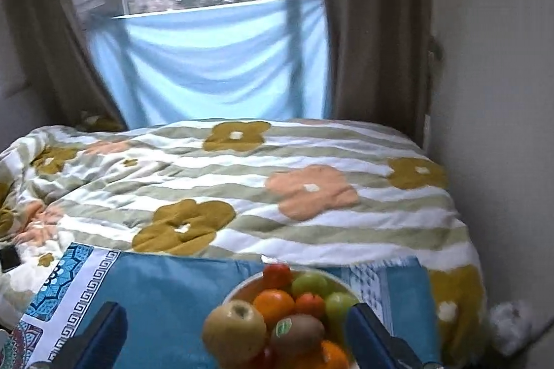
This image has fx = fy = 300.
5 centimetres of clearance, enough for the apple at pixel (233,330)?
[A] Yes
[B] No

[B]

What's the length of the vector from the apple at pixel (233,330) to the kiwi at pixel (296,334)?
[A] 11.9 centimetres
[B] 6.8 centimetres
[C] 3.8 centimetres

[B]

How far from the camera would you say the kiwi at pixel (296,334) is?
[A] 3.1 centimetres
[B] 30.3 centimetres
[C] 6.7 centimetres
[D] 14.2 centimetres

[B]

